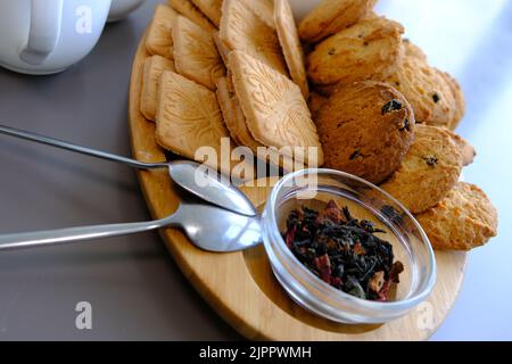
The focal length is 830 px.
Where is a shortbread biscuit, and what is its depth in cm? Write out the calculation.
Pixel: (274, 108)
Edge pixels: (231, 52), (318, 164)
Size in the image = √((318 − 231)² + (164 − 52)²) = 142 px
Physical size ≈ 7.3 cm
Distance from the camera = focal length × physical size ÷ size in the image = 830 × 7.3 ÷ 142 = 42.7 cm
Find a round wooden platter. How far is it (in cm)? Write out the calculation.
Pixel: (253, 267)
Edge pixels: (139, 179), (426, 338)
Size in the image = √((426 − 139)² + (338 − 179)²) = 328 px
Physical size ≈ 15.1 cm
Distance from the camera = focal length × physical size ÷ size in the image = 830 × 15.1 ÷ 328 = 38.2 cm
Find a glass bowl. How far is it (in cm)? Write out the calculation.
Pixel: (360, 208)
Edge pixels: (271, 195), (426, 297)
Size in the image = √((426 − 271)² + (297 − 195)²) = 186 px
Physical size ≈ 9.1 cm
Distance from the camera = focal length × physical size ÷ size in the image = 830 × 9.1 ÷ 186 = 40.6 cm
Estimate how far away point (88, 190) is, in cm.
41.3
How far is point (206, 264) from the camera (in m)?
0.381
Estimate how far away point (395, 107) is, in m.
0.437
